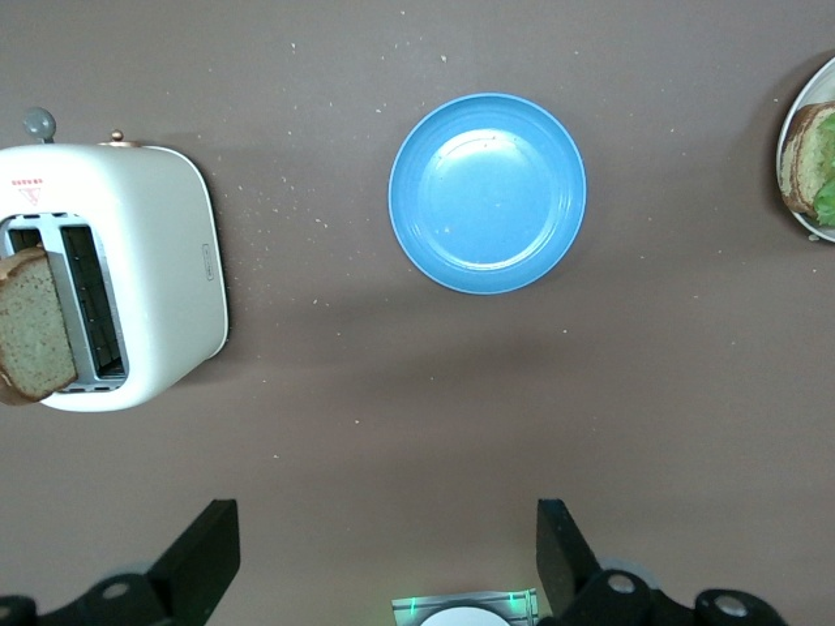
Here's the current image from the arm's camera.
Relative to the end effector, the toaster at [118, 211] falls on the left.
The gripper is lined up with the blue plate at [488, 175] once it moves 0.08 metres to the right and 0.18 metres up.
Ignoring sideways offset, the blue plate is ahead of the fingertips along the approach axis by 0.37 metres.
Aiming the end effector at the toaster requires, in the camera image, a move up.
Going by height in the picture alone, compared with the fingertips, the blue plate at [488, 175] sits higher.
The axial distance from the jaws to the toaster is 0.24 metres.
